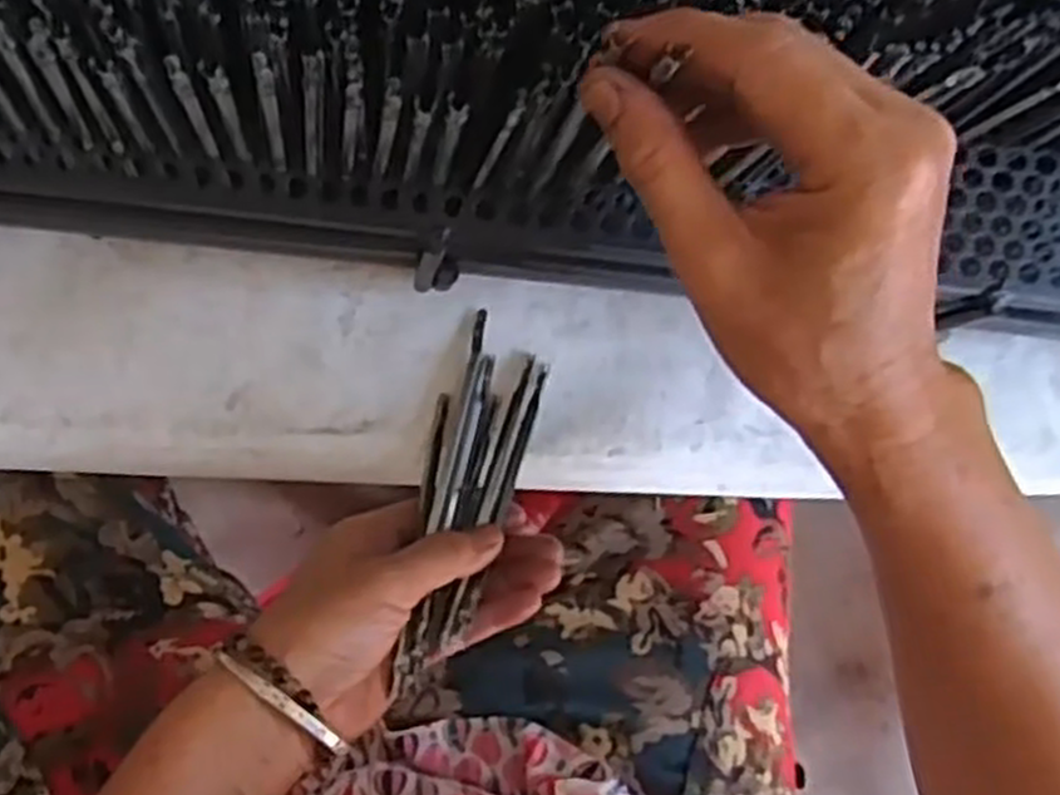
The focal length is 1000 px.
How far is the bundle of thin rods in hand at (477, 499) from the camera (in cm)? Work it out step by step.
Edges: (490, 352), (395, 698)
Real span ≈ 15.3 cm
Span in pixels = √((490 - 395)² + (698 - 352)²) = 359 px
Distance from the camera = focal length · real span / span in pixels = 1000 · 15.3 / 359 = 42.6 cm
